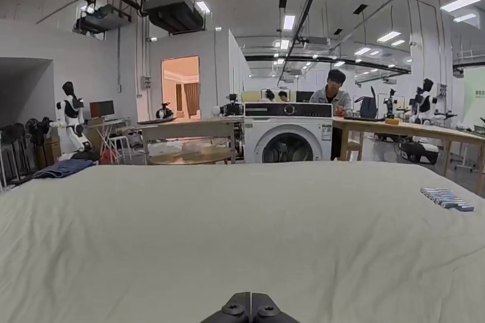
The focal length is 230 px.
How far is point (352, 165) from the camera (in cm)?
96.2
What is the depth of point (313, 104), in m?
1.409
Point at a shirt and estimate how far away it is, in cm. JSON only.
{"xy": [341, 99], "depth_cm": 229.7}
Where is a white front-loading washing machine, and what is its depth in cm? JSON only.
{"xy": [281, 132], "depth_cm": 147.8}
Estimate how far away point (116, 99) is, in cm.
525.7
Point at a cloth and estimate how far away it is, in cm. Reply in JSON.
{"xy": [62, 169], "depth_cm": 87.0}
